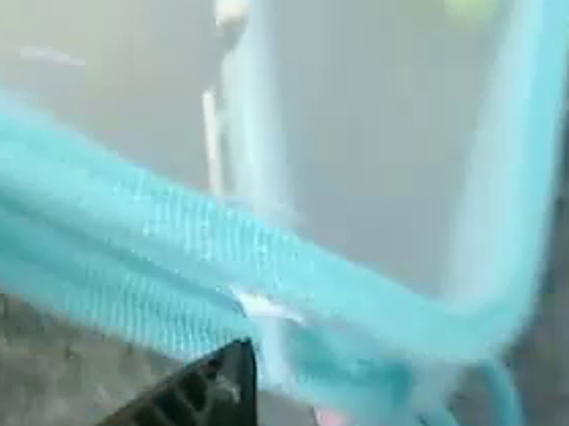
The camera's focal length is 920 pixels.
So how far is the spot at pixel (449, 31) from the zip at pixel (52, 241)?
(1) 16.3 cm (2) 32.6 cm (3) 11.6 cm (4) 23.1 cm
(3)
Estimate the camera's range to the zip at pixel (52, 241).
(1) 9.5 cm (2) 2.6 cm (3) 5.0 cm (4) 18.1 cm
(4)
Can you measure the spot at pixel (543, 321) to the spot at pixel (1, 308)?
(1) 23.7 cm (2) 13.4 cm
(2)
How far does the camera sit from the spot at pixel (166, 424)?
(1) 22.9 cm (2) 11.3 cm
(2)
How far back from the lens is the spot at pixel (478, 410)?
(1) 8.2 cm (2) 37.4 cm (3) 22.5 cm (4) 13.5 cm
(3)
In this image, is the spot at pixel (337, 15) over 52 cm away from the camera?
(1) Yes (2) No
(2)
